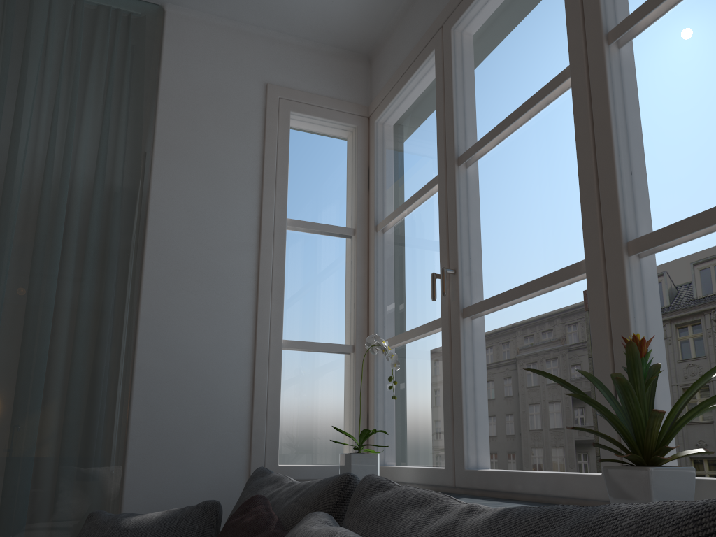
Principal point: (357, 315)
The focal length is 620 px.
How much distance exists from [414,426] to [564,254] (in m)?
9.83

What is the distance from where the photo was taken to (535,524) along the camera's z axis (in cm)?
71

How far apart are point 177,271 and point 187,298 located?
114 millimetres

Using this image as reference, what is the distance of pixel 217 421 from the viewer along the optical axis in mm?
2368

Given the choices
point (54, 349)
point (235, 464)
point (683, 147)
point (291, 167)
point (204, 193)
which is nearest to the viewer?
point (54, 349)

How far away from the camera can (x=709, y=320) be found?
2216 inches

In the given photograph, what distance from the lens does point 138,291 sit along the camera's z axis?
2.47 m

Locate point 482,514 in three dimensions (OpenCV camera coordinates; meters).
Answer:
(0.17, 0.27, 0.83)

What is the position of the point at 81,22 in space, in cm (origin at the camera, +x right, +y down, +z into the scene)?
(-111, -118, 249)

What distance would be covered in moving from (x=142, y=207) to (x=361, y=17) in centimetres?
126

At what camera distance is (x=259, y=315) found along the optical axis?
2.51 metres

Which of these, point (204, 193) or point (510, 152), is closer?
point (204, 193)

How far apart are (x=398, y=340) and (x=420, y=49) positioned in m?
1.14

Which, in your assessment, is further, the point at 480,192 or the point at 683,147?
the point at 480,192

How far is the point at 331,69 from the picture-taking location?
2895mm

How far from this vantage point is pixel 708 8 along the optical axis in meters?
21.6

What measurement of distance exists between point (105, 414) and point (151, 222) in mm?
758

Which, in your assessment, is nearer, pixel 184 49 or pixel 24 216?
pixel 24 216

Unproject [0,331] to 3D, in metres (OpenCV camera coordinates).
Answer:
(-1.25, 0.06, 2.15)

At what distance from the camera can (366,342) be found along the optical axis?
224 cm

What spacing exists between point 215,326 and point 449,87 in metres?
1.26

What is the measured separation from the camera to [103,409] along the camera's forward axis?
223 cm

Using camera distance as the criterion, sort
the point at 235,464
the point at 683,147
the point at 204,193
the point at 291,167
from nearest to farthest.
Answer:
the point at 235,464 → the point at 204,193 → the point at 683,147 → the point at 291,167
